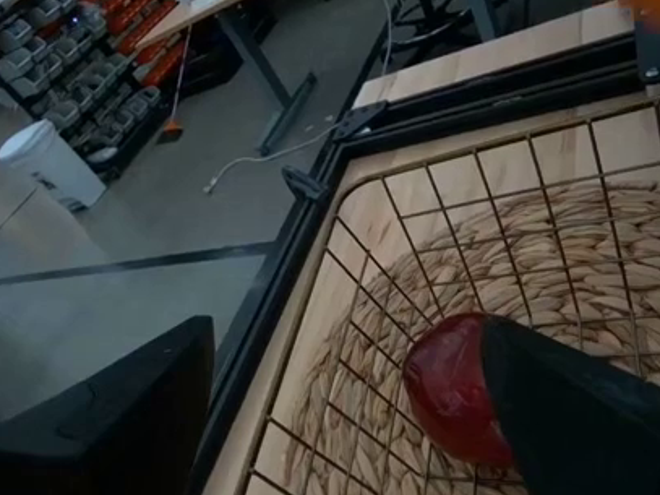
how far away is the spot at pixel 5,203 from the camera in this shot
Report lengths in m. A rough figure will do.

I'd estimate 4.15 metres.

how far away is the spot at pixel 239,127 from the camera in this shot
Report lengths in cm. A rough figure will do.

It's about 331 centimetres away.

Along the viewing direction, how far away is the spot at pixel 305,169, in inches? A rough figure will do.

About 99 inches from the camera.

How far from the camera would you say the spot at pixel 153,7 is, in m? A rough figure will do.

That's 3.78 metres.

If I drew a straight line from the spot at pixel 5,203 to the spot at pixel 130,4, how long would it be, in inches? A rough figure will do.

Roughly 75 inches.

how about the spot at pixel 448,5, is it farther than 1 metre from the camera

yes

